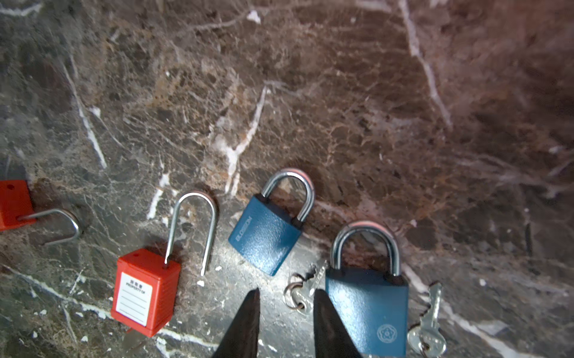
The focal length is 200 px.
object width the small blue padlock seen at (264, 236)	1.4 inches
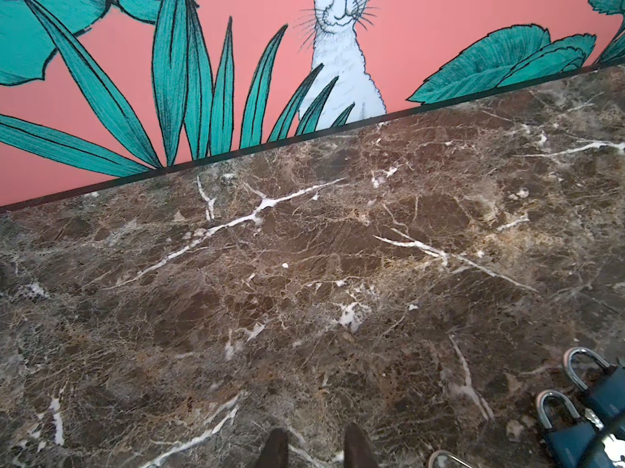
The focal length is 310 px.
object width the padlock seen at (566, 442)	1.5 inches
